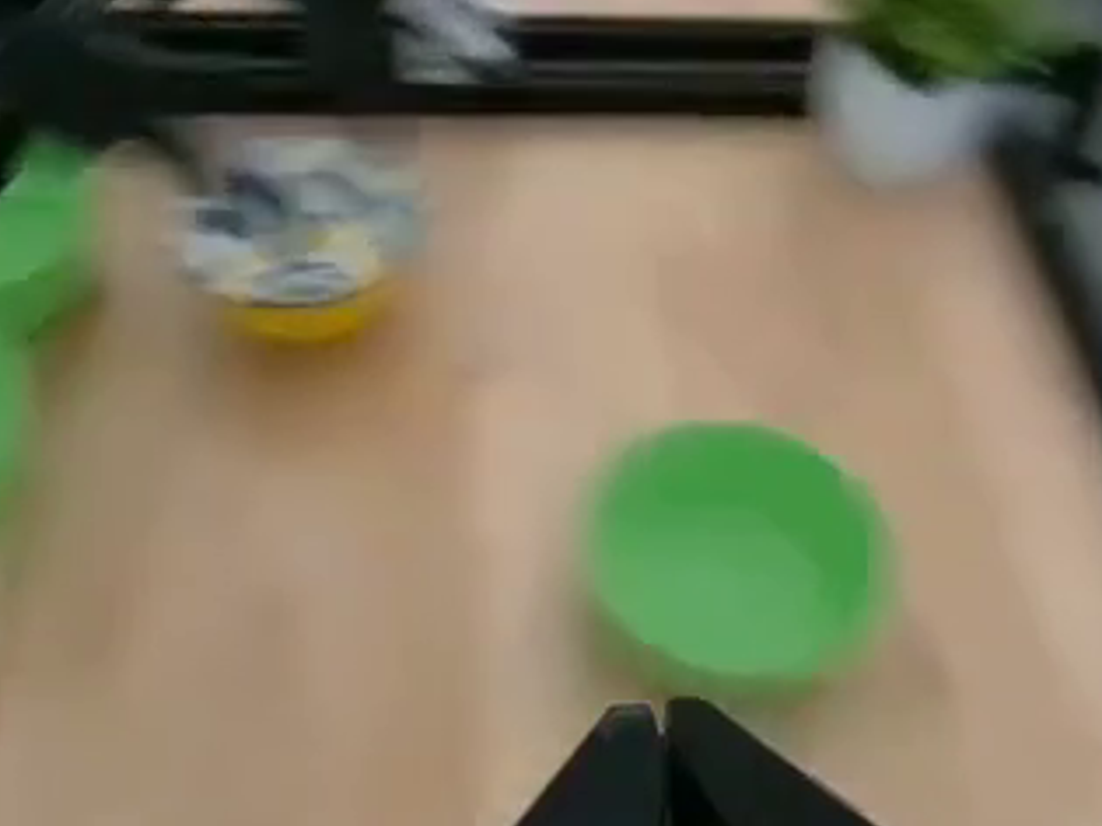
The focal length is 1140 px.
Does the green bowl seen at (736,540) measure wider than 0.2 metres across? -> no
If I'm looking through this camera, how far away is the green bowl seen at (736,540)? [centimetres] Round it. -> 50 centimetres
